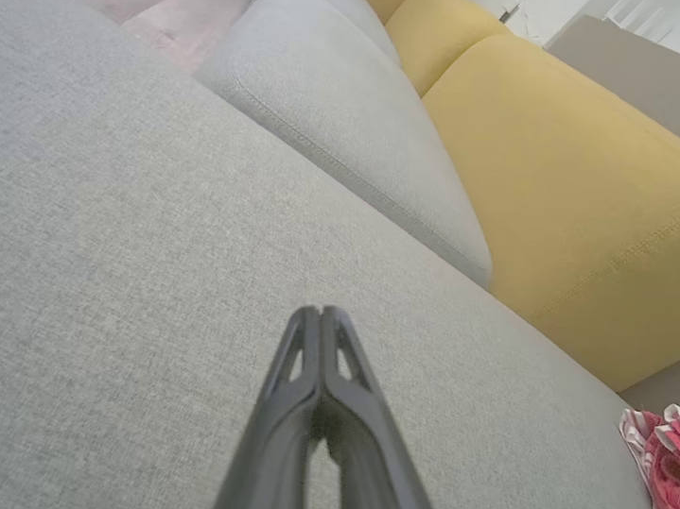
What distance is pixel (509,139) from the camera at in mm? 1075 mm.
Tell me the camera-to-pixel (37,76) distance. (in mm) 263 mm.
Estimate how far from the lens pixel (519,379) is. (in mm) 402 mm.
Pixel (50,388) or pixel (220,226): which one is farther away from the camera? Pixel (220,226).
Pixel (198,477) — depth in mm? 169 mm.
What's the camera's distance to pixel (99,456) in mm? 151 mm.
